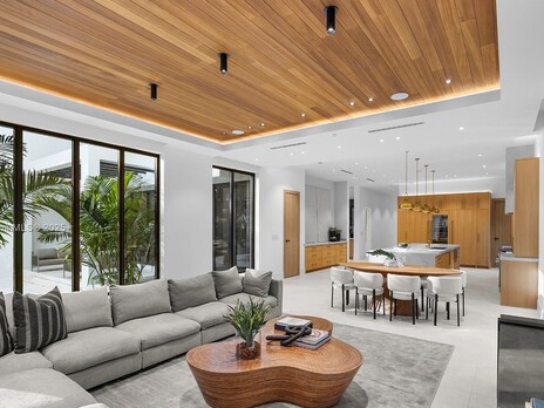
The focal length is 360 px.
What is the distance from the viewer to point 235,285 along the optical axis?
5.03m

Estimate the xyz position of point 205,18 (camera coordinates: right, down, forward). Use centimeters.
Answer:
(-50, -142, 287)

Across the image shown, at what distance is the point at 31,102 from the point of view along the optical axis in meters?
4.42

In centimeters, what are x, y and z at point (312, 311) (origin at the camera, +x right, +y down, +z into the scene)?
(70, 184, 591)

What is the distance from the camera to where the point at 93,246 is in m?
5.54

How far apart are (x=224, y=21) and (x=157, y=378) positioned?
3.17m

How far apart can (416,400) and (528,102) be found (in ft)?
11.7

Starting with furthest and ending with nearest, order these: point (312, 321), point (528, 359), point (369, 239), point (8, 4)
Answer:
point (369, 239) → point (312, 321) → point (8, 4) → point (528, 359)

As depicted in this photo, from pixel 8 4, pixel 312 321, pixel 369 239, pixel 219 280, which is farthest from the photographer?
pixel 369 239

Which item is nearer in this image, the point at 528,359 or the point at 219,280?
the point at 528,359

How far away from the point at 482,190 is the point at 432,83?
934cm

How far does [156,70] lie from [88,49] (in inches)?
25.3

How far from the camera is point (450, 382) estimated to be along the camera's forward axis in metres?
3.12

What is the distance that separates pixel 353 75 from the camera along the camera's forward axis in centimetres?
386

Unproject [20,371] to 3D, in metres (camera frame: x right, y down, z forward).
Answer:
(-1.80, 1.21, 2.57)

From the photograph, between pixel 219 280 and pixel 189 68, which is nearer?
pixel 189 68

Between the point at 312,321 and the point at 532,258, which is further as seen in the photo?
the point at 532,258

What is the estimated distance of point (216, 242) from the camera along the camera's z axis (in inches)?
315

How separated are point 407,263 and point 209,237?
458cm

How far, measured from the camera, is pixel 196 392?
3008 mm

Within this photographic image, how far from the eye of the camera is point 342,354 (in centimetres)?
286

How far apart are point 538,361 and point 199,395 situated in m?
2.50

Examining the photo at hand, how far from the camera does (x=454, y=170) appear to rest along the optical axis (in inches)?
392
